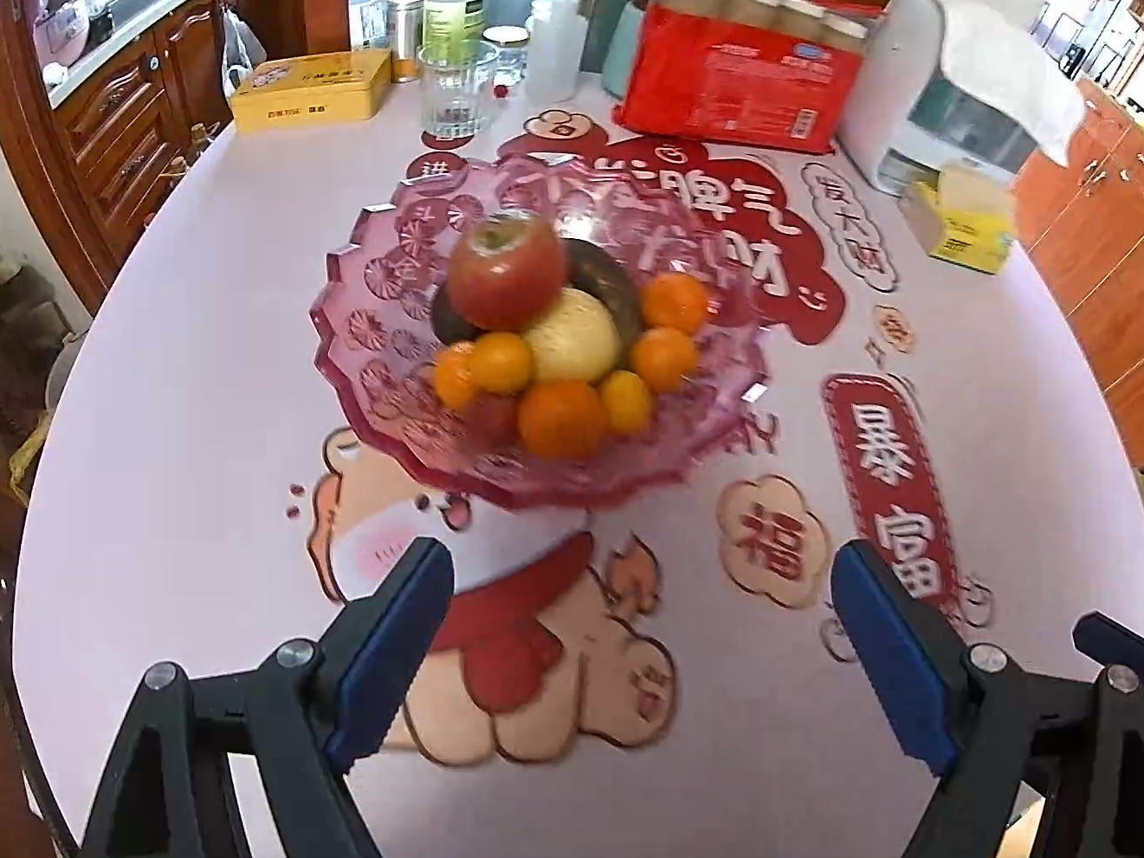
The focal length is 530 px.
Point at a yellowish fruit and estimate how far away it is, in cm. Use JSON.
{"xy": [574, 342], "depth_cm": 28.6}
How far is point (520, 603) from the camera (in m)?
0.276
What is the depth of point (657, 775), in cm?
24.0
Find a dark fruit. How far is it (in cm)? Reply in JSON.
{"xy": [593, 271], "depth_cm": 35.4}
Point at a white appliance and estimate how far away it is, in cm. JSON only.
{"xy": [953, 84], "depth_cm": 44.9}
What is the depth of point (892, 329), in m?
0.468
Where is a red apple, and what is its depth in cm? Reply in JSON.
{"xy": [507, 271], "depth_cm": 25.0}
